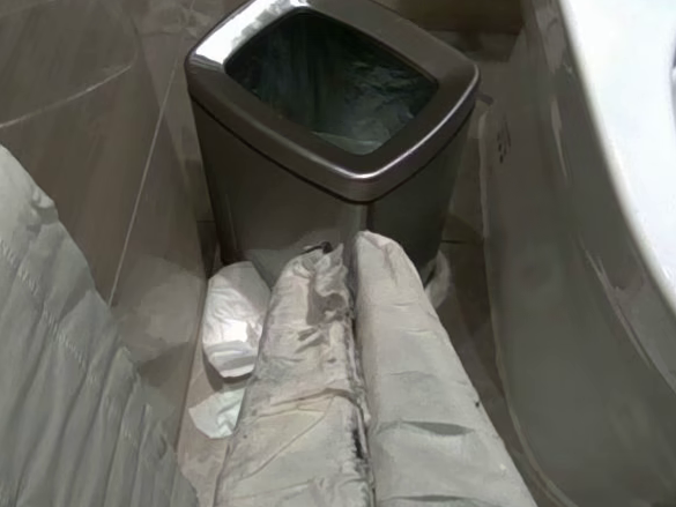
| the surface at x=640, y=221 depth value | 413 millimetres |
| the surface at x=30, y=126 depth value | 388 millimetres |
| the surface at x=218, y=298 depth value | 829 millimetres |
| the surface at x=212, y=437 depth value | 755 millimetres |
